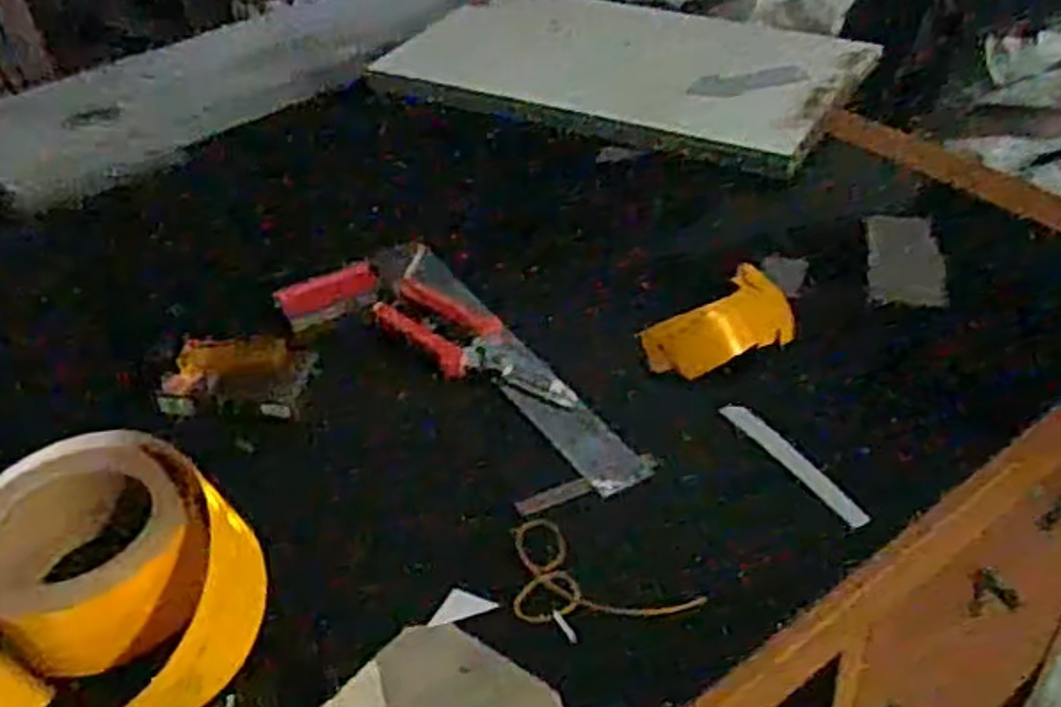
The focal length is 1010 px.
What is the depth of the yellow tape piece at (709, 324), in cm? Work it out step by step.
Opposite edges: (642, 351), (786, 296)
Actual span parallel to the image plane: about 10.6 cm
Apparent span = sqrt((786 - 642)^2 + (351 - 296)^2) = 154 px
Depth = focal length * actual span / apparent span = 1010 * 10.6 / 154 = 69.5 cm
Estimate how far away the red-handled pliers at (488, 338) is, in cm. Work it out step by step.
Opposite edges: (403, 278), (573, 410)
Actual span parallel to the image plane: about 14.5 cm
Apparent span = sqrt((573 - 403)^2 + (410 - 278)^2) = 215 px
Depth = focal length * actual span / apparent span = 1010 * 14.5 / 215 = 68.1 cm
